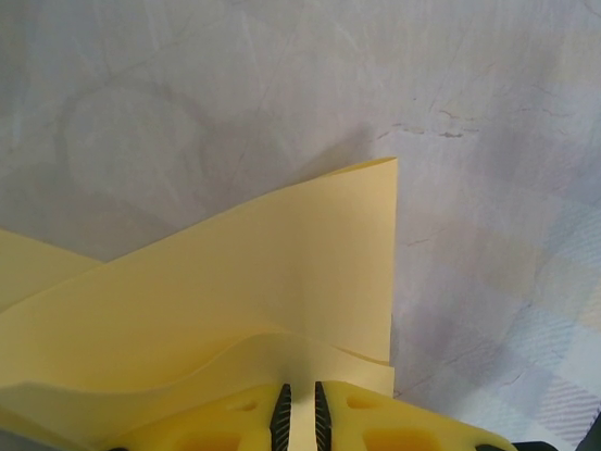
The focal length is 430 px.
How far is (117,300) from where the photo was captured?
0.195 ft

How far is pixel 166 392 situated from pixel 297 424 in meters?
0.041

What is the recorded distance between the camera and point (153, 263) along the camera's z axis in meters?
0.061

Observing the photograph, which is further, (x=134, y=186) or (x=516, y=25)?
(x=516, y=25)

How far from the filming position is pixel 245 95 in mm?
63

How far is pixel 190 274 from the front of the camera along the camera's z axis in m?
0.066

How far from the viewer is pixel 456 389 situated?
0.165 m

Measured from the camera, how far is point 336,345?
98mm

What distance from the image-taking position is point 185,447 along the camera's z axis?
69 mm

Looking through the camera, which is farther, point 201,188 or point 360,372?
point 360,372

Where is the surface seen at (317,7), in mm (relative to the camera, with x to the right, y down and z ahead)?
(3, -33, 66)

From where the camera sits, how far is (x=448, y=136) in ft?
0.335

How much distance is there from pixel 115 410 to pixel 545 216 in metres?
0.164

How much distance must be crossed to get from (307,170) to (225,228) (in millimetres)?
18

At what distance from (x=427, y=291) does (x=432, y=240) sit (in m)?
0.017

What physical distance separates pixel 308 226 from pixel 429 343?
0.253 feet

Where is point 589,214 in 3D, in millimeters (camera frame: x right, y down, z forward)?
(141, -5, 209)

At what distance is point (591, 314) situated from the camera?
0.993ft

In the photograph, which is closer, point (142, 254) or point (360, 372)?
point (142, 254)

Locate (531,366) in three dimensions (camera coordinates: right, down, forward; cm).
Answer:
(12.9, 7.9, 23.5)

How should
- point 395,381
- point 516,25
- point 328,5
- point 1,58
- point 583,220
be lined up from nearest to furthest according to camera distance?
point 1,58 → point 328,5 → point 516,25 → point 395,381 → point 583,220

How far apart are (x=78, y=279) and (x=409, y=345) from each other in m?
0.097

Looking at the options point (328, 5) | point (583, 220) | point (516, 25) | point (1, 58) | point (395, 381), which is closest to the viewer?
point (1, 58)
